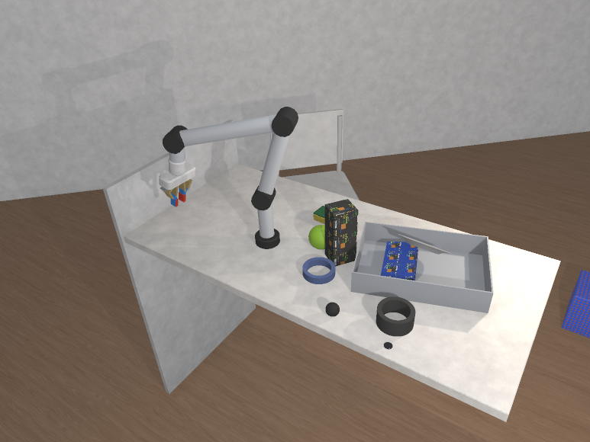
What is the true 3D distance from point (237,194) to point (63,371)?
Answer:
1.30 metres
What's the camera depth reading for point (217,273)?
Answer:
1.49 metres
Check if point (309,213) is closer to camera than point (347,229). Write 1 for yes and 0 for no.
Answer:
0
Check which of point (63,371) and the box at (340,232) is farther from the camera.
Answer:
Point (63,371)
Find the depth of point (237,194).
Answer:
1.88 metres
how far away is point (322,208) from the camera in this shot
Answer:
1.72 metres
